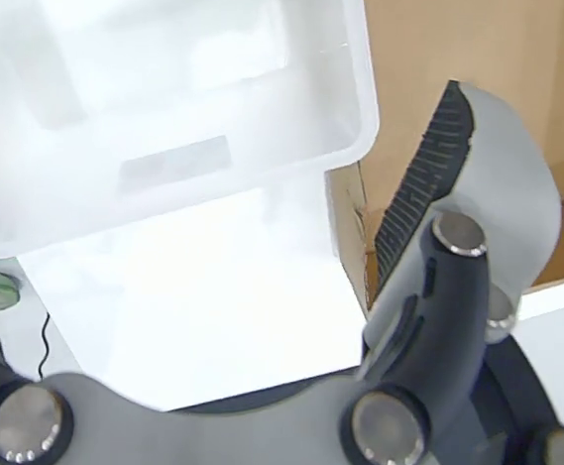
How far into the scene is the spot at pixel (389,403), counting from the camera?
2.7 inches
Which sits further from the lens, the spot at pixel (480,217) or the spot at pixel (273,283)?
The spot at pixel (273,283)
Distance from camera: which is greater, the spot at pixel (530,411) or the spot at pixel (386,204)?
The spot at pixel (386,204)
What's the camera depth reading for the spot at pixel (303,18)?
10.3 inches
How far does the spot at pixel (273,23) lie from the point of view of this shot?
10.5 inches
